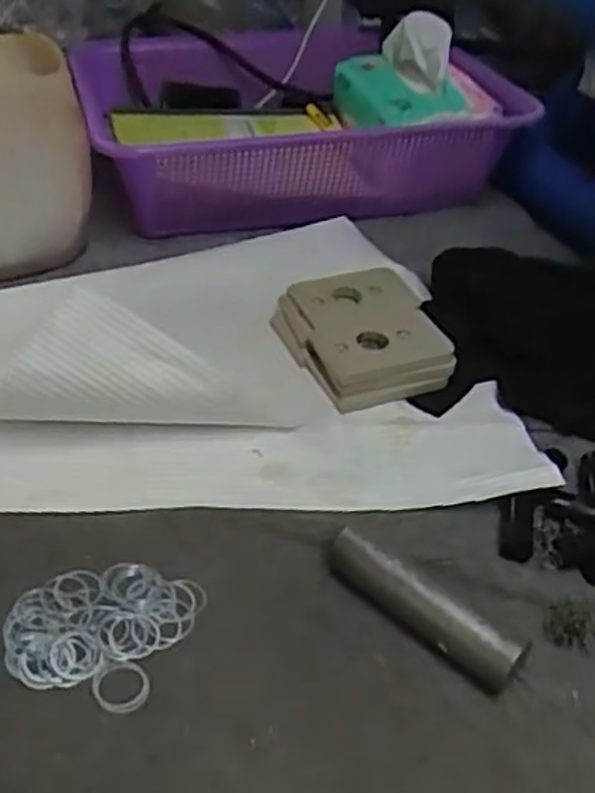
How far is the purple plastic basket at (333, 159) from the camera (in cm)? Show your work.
Edges: (91, 144), (543, 105)
Actual span ≈ 41.1 cm
Span in pixels = √((543 − 91)² + (144 − 105)²) = 454 px
Focal length ≈ 800 px
Distance = focal length × actual span / span in pixels = 800 × 41.1 / 454 = 72.4 cm
